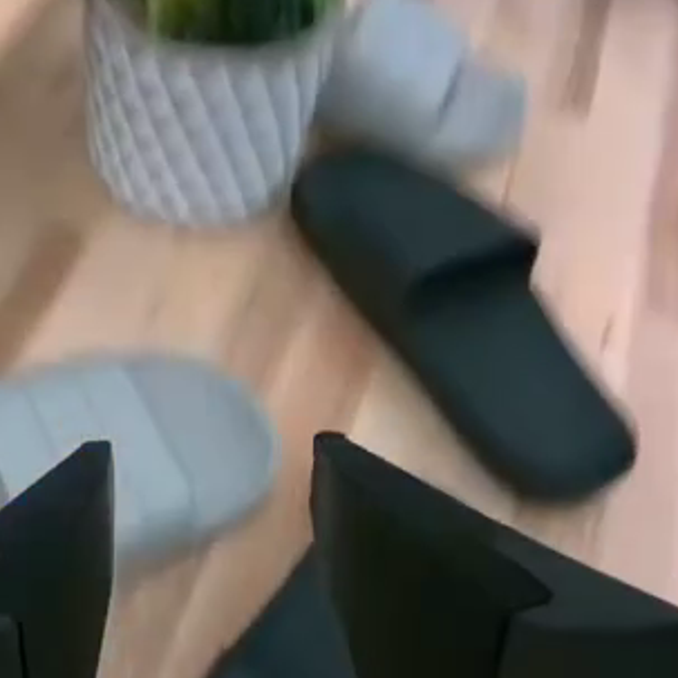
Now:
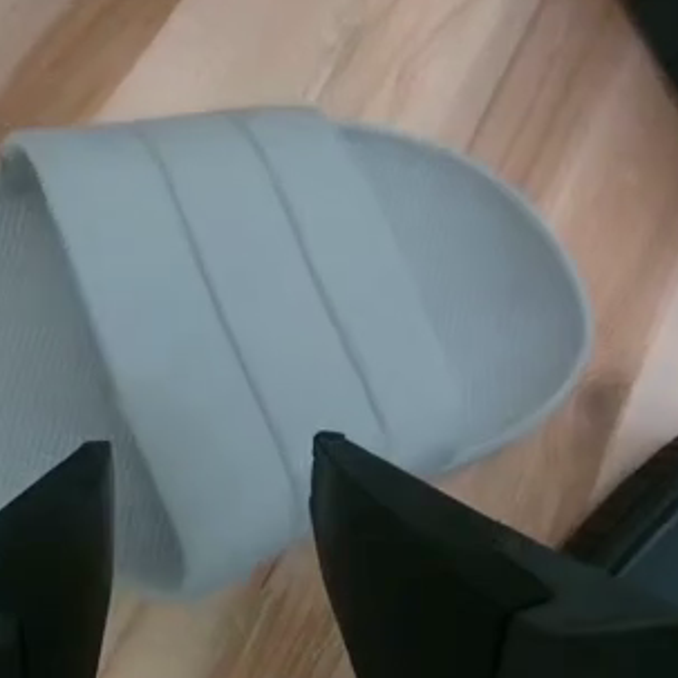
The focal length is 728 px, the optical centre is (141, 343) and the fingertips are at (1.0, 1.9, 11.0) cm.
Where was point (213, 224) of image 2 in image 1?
[56, 424]
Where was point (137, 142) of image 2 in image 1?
[18, 388]
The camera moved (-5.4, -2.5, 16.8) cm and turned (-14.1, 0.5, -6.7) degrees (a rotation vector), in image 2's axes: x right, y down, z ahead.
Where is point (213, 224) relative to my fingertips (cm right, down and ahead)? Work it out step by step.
Same point in image 1: (56, 424)
Lens distortion: small
With the camera's turn undone = (56, 424) rotated by (14.1, -0.5, 6.7) degrees = (51, 233)
Disparity in x = 51 - 213 = -162 px
Pixels from centre = 51 - 141 = -90 px
Depth = (focal length · move right - pixels from centre · move ahead) / disparity = (728 · (-5.4) - (-90) · 16.8) / (-162) = (-3931.2 - (-1512)) / (-162) = -2419.2 / (-162) = 14.9 cm
Right of the camera = (x - centre x) · depth / focal length = (213 - 141) · 14.9 / 728 = 1.5 cm
Down from the camera = (y - centre y) · depth / focal length = (224 - 343) · 14.9 / 728 = -2.4 cm
Offset = (right, down, depth) - fingertips = (1.5, -2.4, 14.9) - (1.0, 1.9, 11.0) = (0.5, -4.3, 3.9) cm
Between the fingers? no
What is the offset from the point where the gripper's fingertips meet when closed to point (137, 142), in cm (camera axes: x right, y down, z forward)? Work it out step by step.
Same point in image 1: (18, 388)
Lens distortion: small
With the camera's turn undone = (18, 388) rotated by (14.1, -0.5, 6.7) degrees = (15, 192)
Disparity in x = 15 - 137 = -122 px
Pixels from centre = 15 - 141 = -126 px
Depth = (focal length · move right - pixels from centre · move ahead) / disparity = (728 · (-5.4) - (-126) · 16.8) / (-122) = (-3931.2 - (-2116.8)) / (-122) = -1814.4 / (-122) = 14.9 cm
Right of the camera = (x - centre x) · depth / focal length = (137 - 141) · 14.9 / 728 = -0.1 cm
Down from the camera = (y - centre y) · depth / focal length = (142 - 343) · 14.9 / 728 = -4.1 cm
Offset = (right, down, depth) - fingertips = (-0.1, -4.1, 14.9) - (1.0, 1.9, 11.0) = (-1.1, -6.0, 3.9) cm
Between the fingers? no
